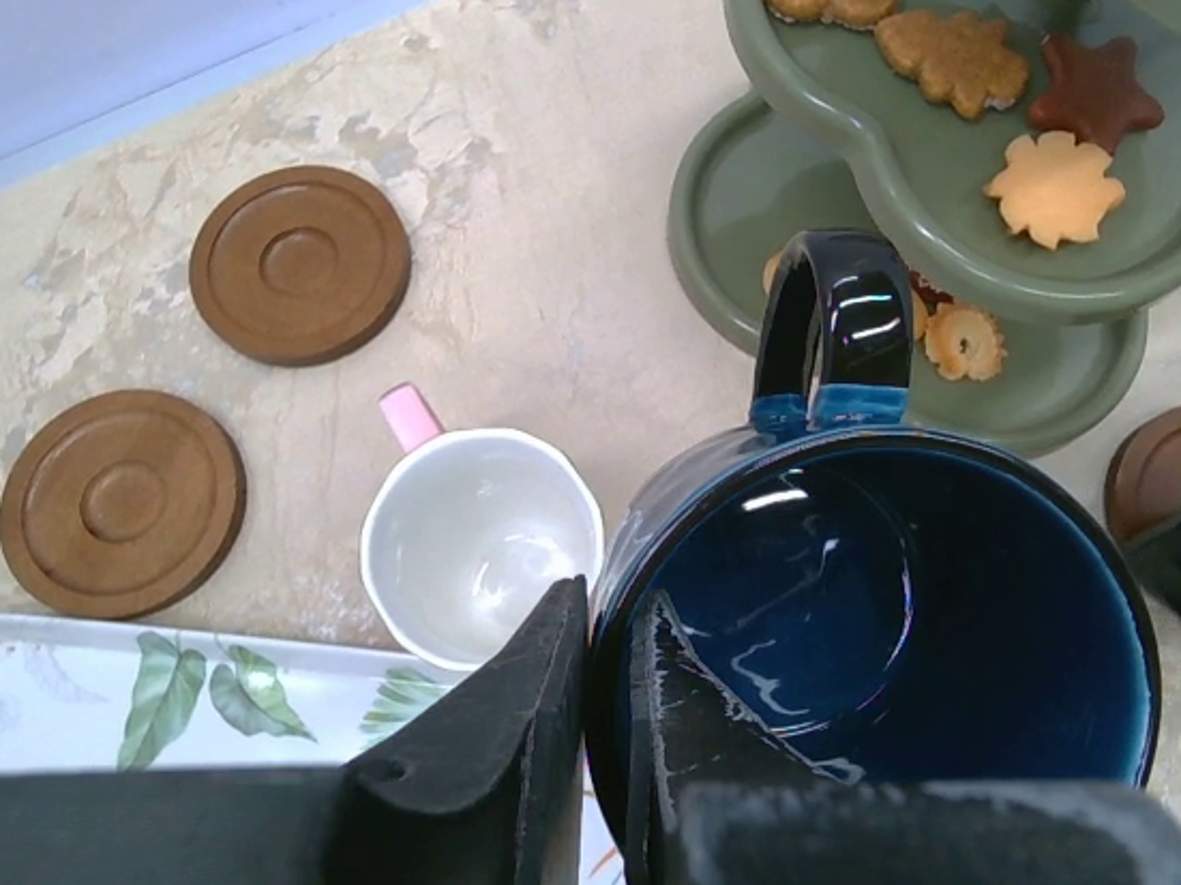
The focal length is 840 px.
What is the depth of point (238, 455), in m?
0.401
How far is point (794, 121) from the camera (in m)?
0.302
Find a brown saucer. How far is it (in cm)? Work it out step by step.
Location: (121, 504)
Endpoints: (1, 504), (243, 504)
Apparent size = 243 - 1 = 242 px
True size ≈ 11.3 cm
Distance = focal length · true size / apparent size = 840 · 11.3 / 242 = 39.2 cm
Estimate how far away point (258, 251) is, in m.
0.423
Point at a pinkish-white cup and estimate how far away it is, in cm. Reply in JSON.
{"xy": [483, 515], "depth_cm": 31.7}
